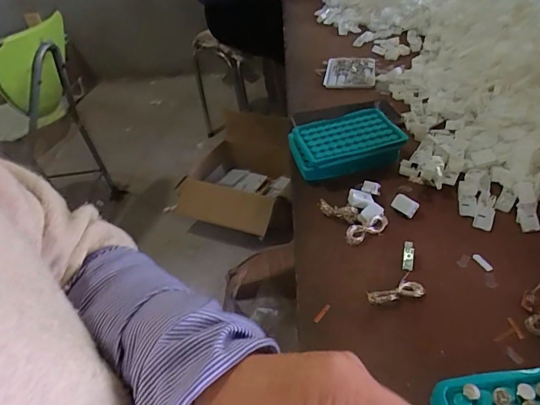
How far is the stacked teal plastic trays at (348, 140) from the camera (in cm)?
56.1
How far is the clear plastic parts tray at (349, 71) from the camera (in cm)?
79.6
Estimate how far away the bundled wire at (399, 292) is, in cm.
38.8
